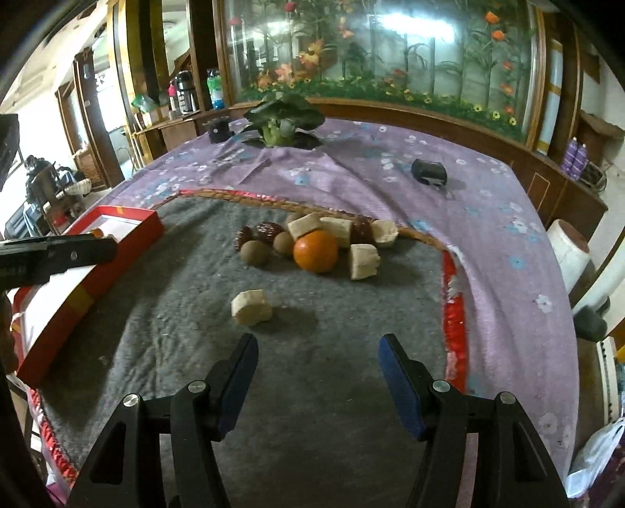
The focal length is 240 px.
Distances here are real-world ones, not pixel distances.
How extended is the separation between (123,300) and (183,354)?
0.10m

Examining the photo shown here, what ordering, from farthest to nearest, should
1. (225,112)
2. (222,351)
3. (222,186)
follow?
(225,112) > (222,186) > (222,351)

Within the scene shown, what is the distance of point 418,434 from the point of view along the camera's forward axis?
0.06 metres

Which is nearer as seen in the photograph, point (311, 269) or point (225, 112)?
point (311, 269)

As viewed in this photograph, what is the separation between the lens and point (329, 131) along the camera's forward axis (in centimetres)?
49.9

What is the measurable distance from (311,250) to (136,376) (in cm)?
17.1

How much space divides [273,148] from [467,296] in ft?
1.28

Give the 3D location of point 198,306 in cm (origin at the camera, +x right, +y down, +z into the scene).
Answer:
(-9.5, 2.4, 18.1)

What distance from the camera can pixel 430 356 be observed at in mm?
144

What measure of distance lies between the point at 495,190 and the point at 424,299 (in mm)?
307

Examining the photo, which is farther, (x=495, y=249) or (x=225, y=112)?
(x=225, y=112)

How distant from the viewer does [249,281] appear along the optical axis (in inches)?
7.78

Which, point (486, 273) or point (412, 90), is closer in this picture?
point (486, 273)

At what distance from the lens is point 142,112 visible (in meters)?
1.25

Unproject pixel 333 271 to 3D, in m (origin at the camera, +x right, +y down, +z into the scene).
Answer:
(0.015, -0.005, 0.199)

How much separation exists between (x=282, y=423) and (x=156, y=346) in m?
0.12

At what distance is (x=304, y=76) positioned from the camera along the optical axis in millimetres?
1004

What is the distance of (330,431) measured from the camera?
11.9cm

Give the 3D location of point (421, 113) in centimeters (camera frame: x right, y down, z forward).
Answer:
(53.4, -82.1, 90.9)

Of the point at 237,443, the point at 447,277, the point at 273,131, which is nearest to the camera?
the point at 237,443

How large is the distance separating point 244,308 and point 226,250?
0.301 feet

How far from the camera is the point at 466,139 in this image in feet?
2.96

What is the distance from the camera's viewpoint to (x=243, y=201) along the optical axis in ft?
0.89
